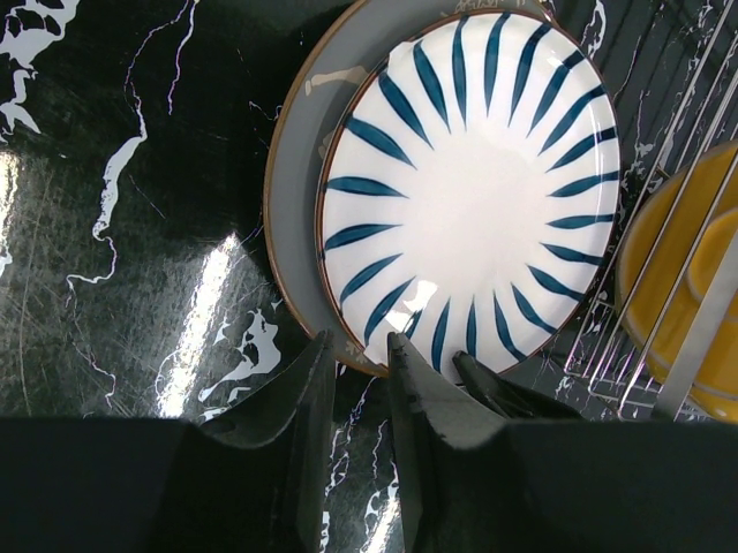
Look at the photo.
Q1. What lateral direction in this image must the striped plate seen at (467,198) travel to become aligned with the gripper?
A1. Left

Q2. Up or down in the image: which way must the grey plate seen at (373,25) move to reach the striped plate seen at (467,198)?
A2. Down

